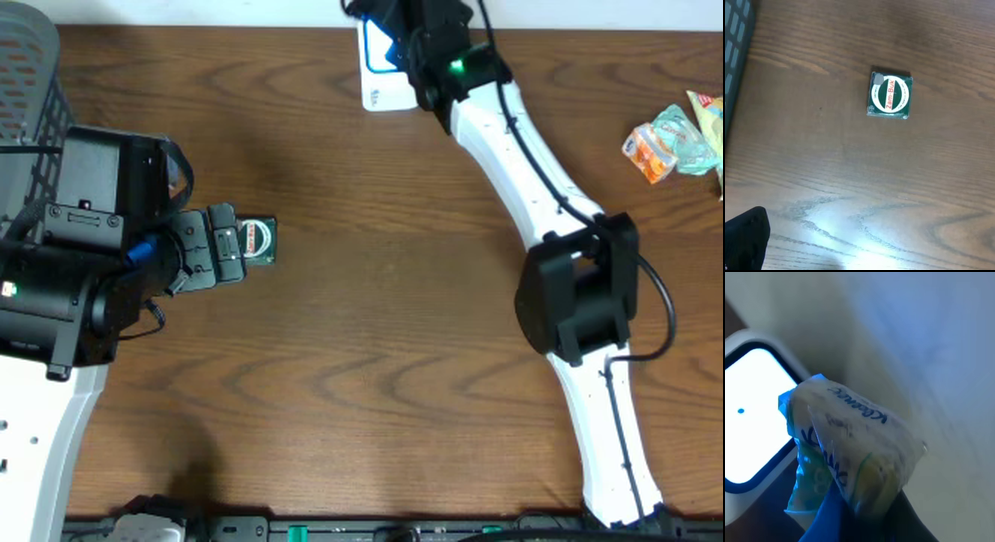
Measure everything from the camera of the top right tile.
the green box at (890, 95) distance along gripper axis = 28.1 centimetres
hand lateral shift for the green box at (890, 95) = Right 0.8 centimetres
